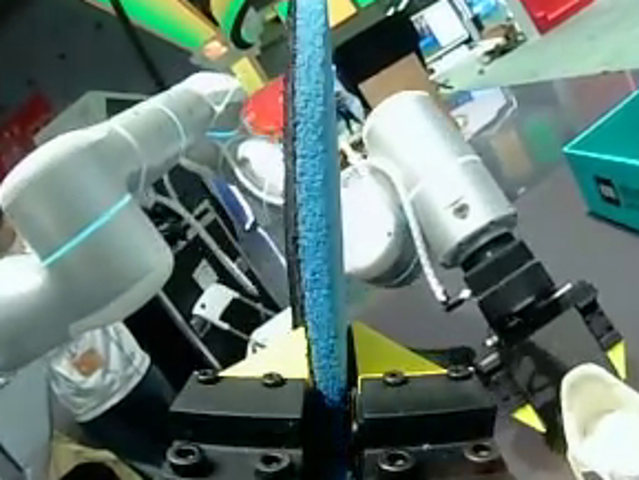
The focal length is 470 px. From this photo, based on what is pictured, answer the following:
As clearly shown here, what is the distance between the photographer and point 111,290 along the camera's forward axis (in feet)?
1.38

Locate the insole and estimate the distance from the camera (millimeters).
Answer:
(321, 310), 97 millimeters

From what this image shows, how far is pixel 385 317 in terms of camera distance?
98.5 cm

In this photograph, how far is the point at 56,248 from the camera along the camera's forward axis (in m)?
0.40

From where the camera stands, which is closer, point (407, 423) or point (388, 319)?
point (407, 423)

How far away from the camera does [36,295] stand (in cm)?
40.5

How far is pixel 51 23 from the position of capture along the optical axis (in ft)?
20.96

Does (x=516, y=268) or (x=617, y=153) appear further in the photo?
(x=617, y=153)

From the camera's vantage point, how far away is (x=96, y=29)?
6735 millimetres

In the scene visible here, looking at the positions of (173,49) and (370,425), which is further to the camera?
(173,49)

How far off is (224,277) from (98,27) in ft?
20.94

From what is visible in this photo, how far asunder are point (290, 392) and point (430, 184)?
37.7cm

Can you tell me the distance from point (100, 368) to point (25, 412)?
897 mm

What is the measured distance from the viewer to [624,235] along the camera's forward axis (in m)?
0.66

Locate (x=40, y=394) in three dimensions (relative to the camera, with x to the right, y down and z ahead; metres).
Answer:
(-0.376, 0.228, 0.538)

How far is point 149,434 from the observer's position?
4.647ft

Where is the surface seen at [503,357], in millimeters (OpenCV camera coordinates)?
(169, 115, 408)

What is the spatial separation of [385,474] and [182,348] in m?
2.31
